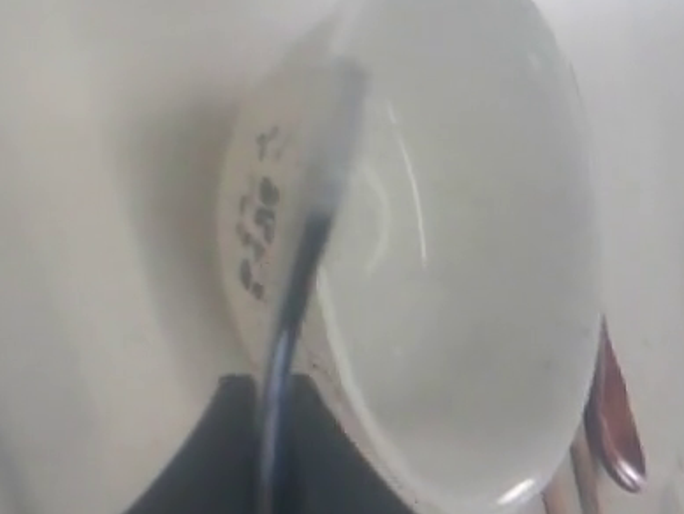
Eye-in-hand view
Q1. How big is the depth gap between pixel (677,266) and pixel (57,11)? Tell me briefly.
A1. Taking pixel (57,11) as the reference, pixel (677,266) is farther away by 0.296 m.

Q2. How big is the depth gap between the bowl seen at (468,247) and pixel (174,307)? Tell me briefly.
A2. Taking pixel (174,307) as the reference, the bowl seen at (468,247) is farther away by 0.052 m.

Q3. How big is the depth gap between pixel (667,497) and pixel (308,447)? Tell me briefly.
A3. Taking pixel (308,447) as the reference, pixel (667,497) is farther away by 0.352 m.

Q4. Estimate the distance that separates pixel (667,497) and pixel (417,36). Tell me briefly.
A4. The distance separating pixel (667,497) and pixel (417,36) is roughly 0.318 m.

Q5. Range to pixel (39,344)? Tell me briefly.
A5. Pixel (39,344) sits 0.173 m from the camera.

